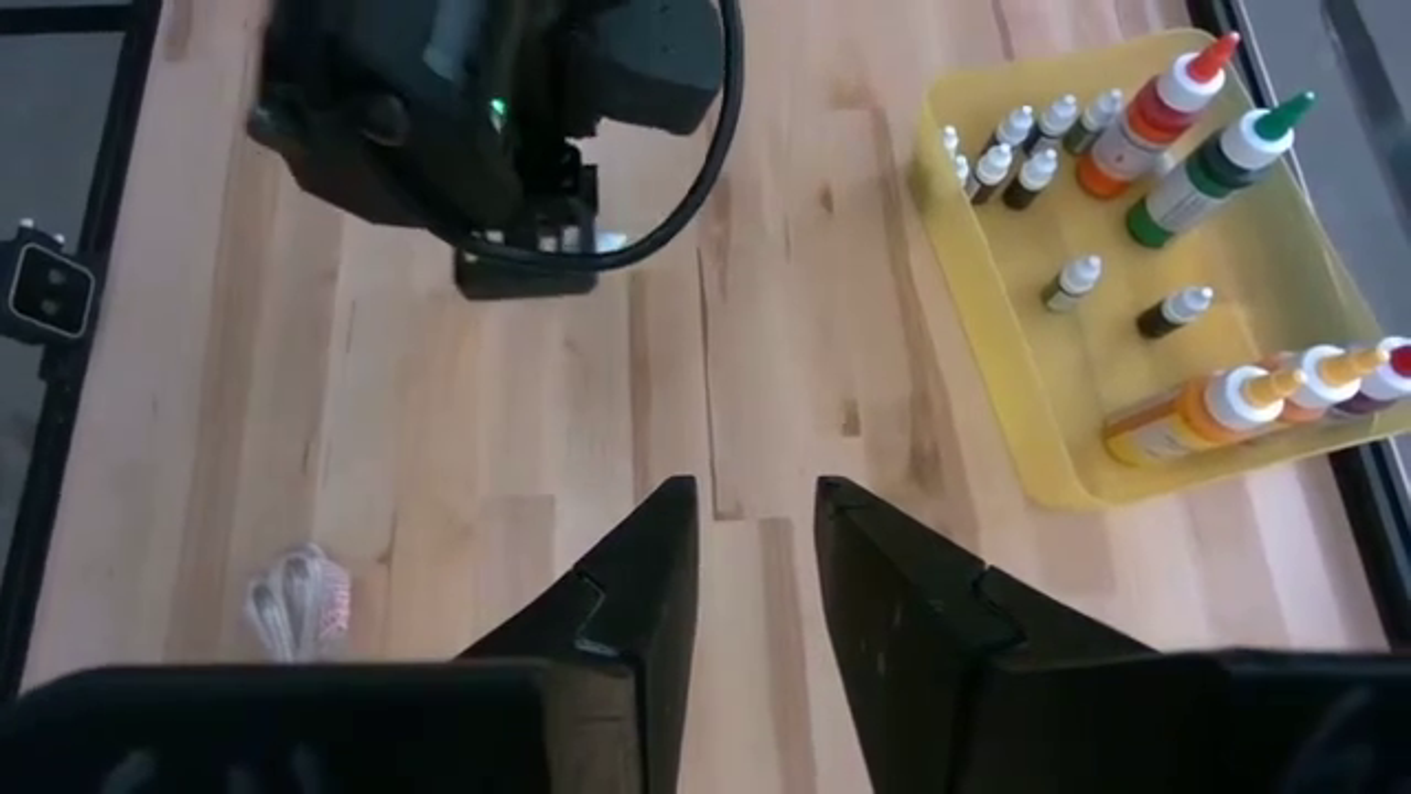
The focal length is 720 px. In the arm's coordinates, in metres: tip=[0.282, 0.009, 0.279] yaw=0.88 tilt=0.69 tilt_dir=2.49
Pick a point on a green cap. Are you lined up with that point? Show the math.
Green cap: at (1282, 120)
Going straight down, the gripper lands at: (739, 600)
Error right in the picture ~ 0.273 m
Error up in the picture ~ 0.225 m
Picture right, in the arm's axes = (cos(yaw), sin(yaw)) = (cos(0.88), sin(0.88)) = (0.637, 0.771)
Picture up, in the arm's axes = (-sin(yaw), cos(yaw)) = (-0.771, 0.637)
Move = error right * picture right + error up * picture up = 0.273 * (0.637, 0.771) + 0.225 * (-0.771, 0.637) = (0.000, 0.354) m
New position = tip + move = (0.282, 0.009) + (0.000, 0.354) = (0.282, 0.363) m
Length of the move = sqrt(0.000**2 + 0.354**2) = 0.354 m
Lined up (within 0.02 m)? 0.354 >= 0.02, so no
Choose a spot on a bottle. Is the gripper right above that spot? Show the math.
Bottle: at (1178, 91)
Going straight down, the gripper lands at: (739, 600)
Error right in the picture ~ 0.236 m
Error up in the picture ~ 0.255 m
Picture right, in the arm's axes = (cos(yaw), sin(yaw)) = (cos(0.88), sin(0.88)) = (0.637, 0.771)
Picture up, in the arm's axes = (-sin(yaw), cos(yaw)) = (-0.771, 0.637)
Move = error right * picture right + error up * picture up = 0.236 * (0.637, 0.771) + 0.255 * (-0.771, 0.637) = (-0.046, 0.344) m
New position = tip + move = (0.282, 0.009) + (-0.046, 0.344) = (0.236, 0.353) m
Length of the move = sqrt((-0.046)**2 + 0.344**2) = 0.347 m
Lined up (within 0.02 m)? 0.347 >= 0.02, so no
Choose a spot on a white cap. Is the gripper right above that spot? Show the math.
White cap: at (993, 168)
Going straight down, the gripper lands at: (739, 600)
Error right in the picture ~ 0.155 m
Error up in the picture ~ 0.245 m
Picture right, in the arm's axes = (cos(yaw), sin(yaw)) = (cos(0.88), sin(0.88)) = (0.637, 0.771)
Picture up, in the arm's axes = (-sin(yaw), cos(yaw)) = (-0.771, 0.637)
Move = error right * picture right + error up * picture up = 0.155 * (0.637, 0.771) + 0.245 * (-0.771, 0.637) = (-0.090, 0.276) m
New position = tip + move = (0.282, 0.009) + (-0.090, 0.276) = (0.192, 0.285) m
Length of the move = sqrt((-0.090)**2 + 0.276**2) = 0.290 m
Lined up (within 0.02 m)? 0.290 >= 0.02, so no
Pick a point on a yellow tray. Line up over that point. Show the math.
Yellow tray: at (1070, 365)
Going straight down, the gripper lands at: (739, 600)
Error right in the picture ~ 0.201 m
Error up in the picture ~ 0.135 m
Picture right, in the arm's axes = (cos(yaw), sin(yaw)) = (cos(0.88), sin(0.88)) = (0.637, 0.771)
Picture up, in the arm's axes = (-sin(yaw), cos(yaw)) = (-0.771, 0.637)
Move = error right * picture right + error up * picture up = 0.201 * (0.637, 0.771) + 0.135 * (-0.771, 0.637) = (0.024, 0.241) m
New position = tip + move = (0.282, 0.009) + (0.024, 0.241) = (0.306, 0.250) m
Length of the move = sqrt(0.024**2 + 0.241**2) = 0.242 m
Lined up before moving (within 0.02 m)? 0.242 >= 0.02, so no
